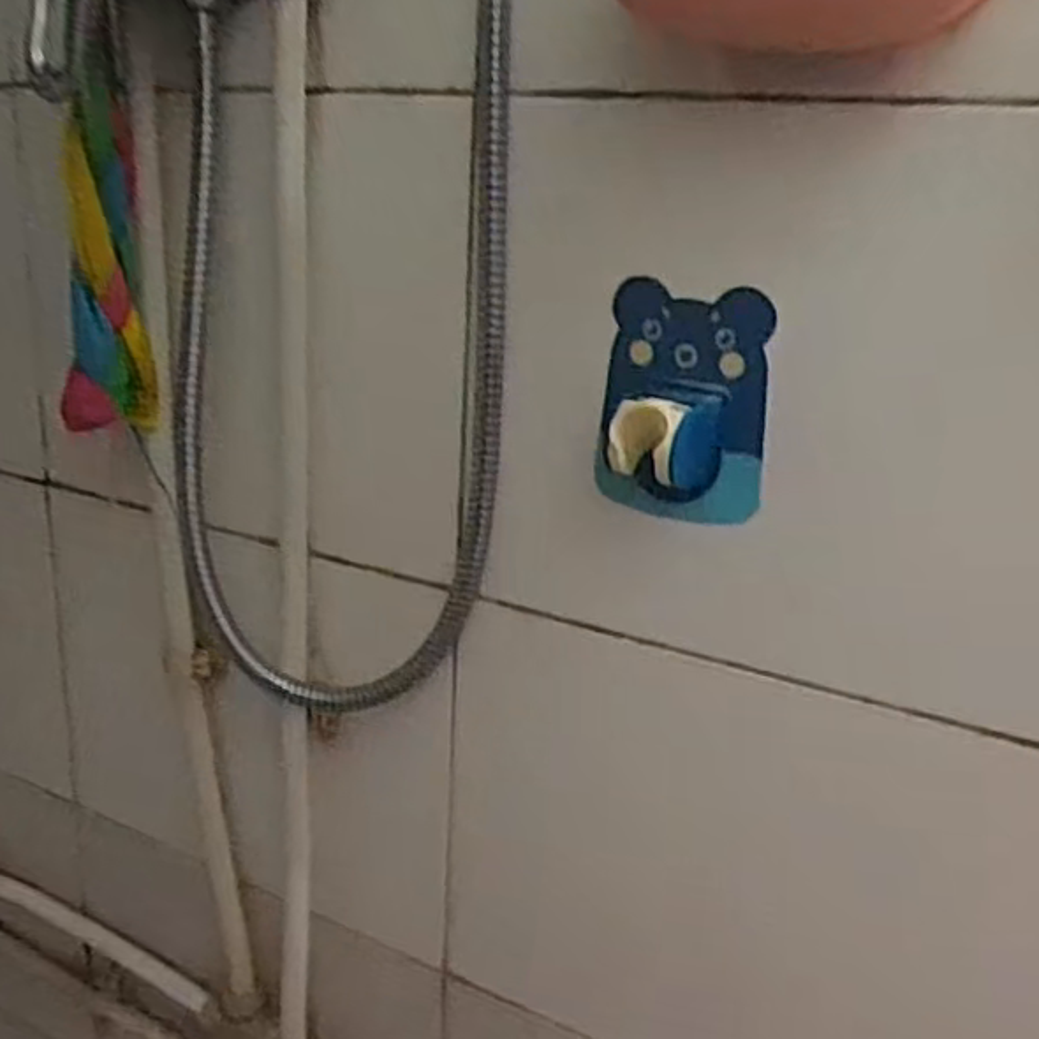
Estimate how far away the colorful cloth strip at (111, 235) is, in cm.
59.1
